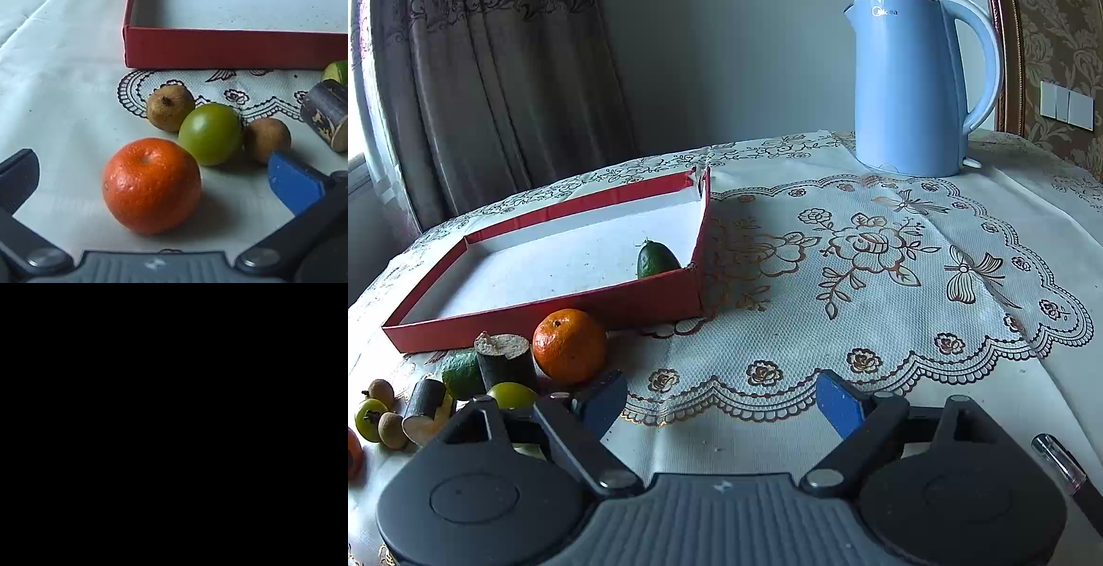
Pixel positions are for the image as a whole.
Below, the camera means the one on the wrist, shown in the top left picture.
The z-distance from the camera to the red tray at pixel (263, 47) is 26.0 cm.
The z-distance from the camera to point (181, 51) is 26.2 cm.
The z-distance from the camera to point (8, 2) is 38.5 cm.
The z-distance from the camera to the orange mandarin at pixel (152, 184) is 15.0 cm.
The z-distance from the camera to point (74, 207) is 17.5 cm.
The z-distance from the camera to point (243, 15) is 35.5 cm.
